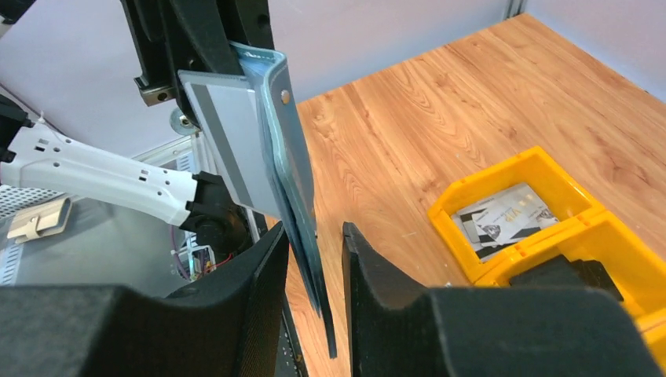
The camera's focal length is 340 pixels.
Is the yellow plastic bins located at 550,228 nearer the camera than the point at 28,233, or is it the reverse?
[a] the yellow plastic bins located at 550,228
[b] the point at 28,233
a

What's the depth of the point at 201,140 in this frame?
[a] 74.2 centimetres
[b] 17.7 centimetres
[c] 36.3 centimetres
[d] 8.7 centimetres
a

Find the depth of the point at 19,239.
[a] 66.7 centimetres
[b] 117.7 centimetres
a

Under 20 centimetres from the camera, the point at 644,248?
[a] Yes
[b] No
b

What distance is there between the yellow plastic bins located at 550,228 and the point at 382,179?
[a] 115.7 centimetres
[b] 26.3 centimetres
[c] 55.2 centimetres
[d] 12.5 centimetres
b

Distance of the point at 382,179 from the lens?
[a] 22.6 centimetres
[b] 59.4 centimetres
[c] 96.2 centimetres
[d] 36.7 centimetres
b

